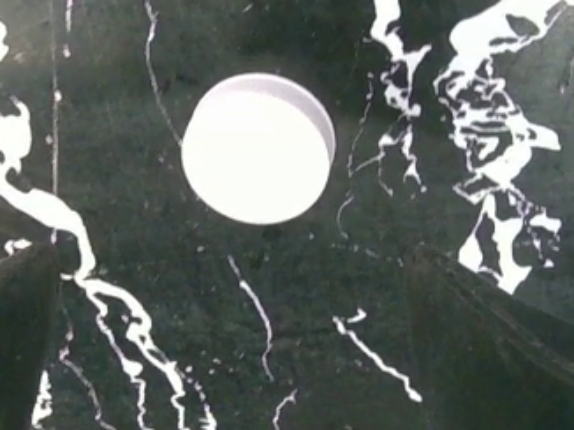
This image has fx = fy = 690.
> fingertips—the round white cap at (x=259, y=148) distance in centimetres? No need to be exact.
Around 4 cm
